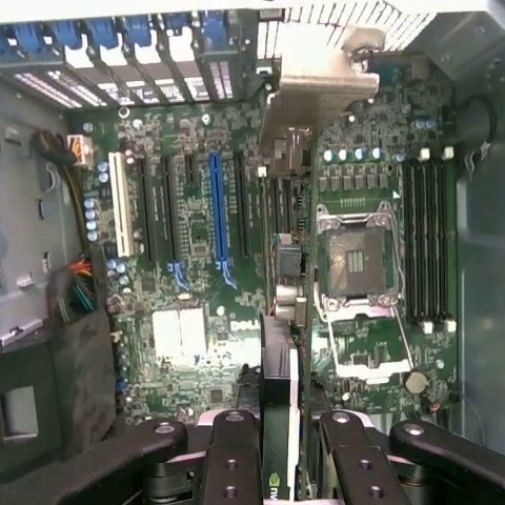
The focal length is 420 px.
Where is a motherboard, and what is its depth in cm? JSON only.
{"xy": [186, 327], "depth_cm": 35.9}
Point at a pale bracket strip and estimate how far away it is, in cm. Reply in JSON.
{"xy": [319, 75], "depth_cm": 9.8}
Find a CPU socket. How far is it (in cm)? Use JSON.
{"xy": [357, 258], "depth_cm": 36.3}
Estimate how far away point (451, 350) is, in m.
0.375
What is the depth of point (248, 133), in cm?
35.1
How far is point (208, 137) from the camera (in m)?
0.352
